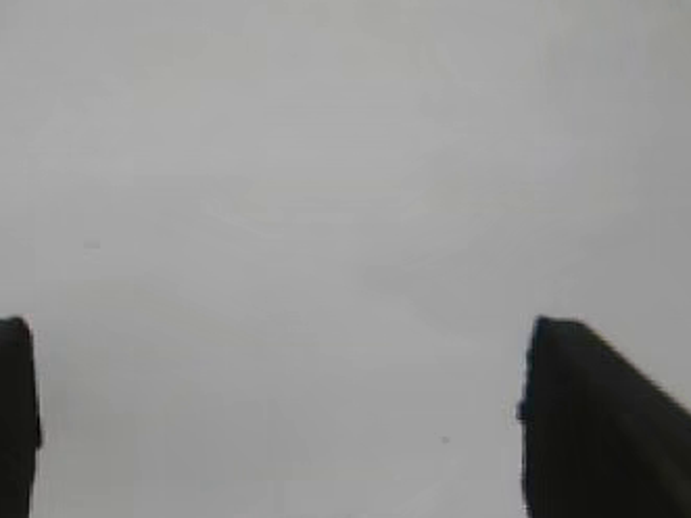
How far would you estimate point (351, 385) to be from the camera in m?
0.365

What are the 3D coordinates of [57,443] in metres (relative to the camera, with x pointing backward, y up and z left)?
(-0.353, -0.060, 0.093)

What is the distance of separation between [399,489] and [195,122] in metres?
0.160

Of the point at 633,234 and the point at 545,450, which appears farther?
the point at 633,234

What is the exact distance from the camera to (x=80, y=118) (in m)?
0.415

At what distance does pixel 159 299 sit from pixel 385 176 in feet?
0.315

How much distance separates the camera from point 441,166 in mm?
409

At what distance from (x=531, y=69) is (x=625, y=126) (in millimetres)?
43

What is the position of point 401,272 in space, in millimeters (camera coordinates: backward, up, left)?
(-386, -5, -20)

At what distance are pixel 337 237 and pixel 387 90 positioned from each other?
0.070m

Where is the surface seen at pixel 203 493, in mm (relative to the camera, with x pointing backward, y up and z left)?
(-347, -73, 45)

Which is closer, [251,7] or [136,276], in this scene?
[136,276]

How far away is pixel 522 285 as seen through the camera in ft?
1.263

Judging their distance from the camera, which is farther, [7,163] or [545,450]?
[7,163]

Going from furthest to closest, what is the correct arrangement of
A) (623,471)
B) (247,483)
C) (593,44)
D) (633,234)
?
(593,44)
(633,234)
(247,483)
(623,471)

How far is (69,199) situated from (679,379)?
22.2 cm

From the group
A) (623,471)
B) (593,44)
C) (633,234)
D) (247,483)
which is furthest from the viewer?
(593,44)

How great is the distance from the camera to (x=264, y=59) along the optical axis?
43.2 centimetres

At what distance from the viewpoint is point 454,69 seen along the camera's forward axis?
0.432 meters

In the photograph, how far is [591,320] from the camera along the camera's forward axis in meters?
0.379

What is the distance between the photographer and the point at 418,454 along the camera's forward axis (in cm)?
35.5

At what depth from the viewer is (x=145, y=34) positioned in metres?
0.436

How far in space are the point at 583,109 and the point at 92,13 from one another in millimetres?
204
